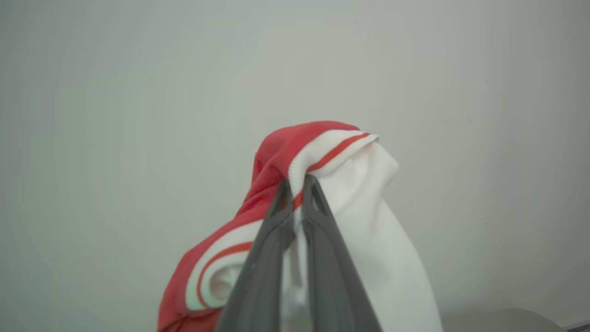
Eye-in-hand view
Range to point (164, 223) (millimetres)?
It's 525 millimeters away.
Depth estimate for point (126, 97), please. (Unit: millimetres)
Somewhere near 422 millimeters.
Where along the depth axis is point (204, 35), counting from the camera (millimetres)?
420 millimeters or so.
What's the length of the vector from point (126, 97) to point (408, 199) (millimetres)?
~631 millimeters
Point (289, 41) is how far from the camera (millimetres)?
443 millimeters from the camera.
